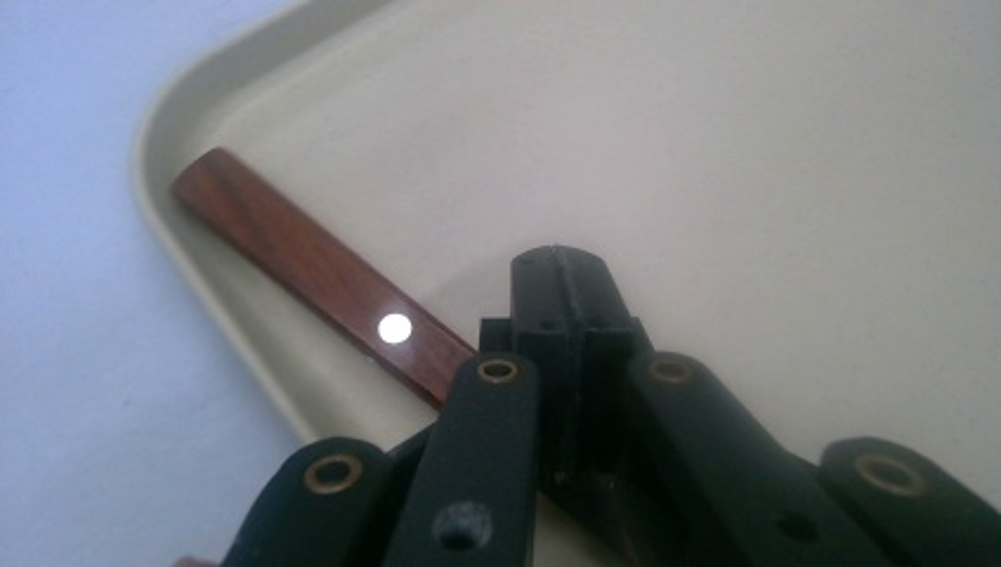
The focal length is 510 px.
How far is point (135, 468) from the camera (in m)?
0.10
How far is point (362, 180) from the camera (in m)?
0.12
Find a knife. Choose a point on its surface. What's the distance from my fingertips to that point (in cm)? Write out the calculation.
Where the fingertips would meet: at (547, 313), depth: about 11.2 cm
Knife: at (319, 275), depth: about 10.9 cm
Ahead = object depth - fingertip depth = 10.9 - 11.2 = -0.3 cm
Right of the fingertips: about -4.9 cm
Down from the fingertips: about -0.8 cm
Distance = sqrt(ahead^2 + right^2 + down^2) = sqrt((-0.3)^2 + (-4.9)^2 + (-0.8)^2) = 5.0 cm
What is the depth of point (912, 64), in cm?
14.5
